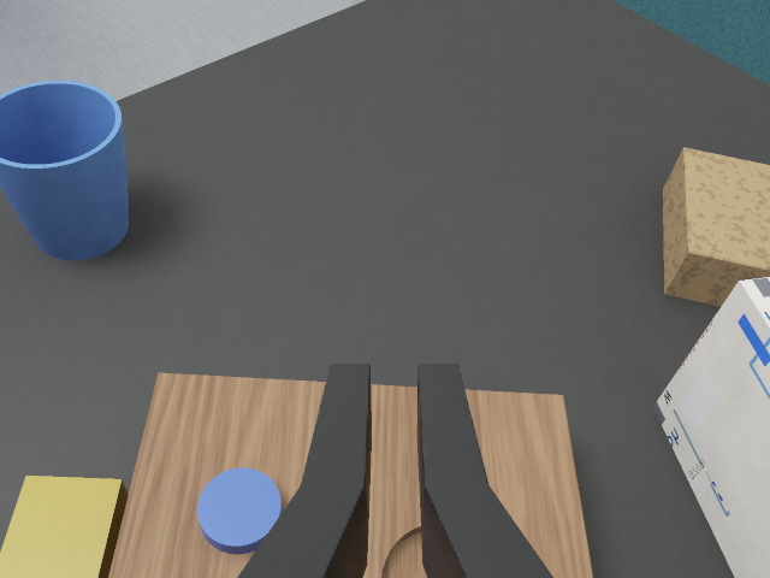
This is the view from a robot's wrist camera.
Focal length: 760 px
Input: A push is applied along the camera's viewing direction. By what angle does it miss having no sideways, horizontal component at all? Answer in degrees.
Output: 40
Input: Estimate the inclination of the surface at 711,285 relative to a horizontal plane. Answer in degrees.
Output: 90
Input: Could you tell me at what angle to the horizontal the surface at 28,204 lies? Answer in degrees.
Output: 83
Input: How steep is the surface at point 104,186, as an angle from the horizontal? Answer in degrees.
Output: 84
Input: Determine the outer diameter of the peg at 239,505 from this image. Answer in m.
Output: 0.025
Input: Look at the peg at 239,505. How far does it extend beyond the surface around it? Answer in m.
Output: 0.006
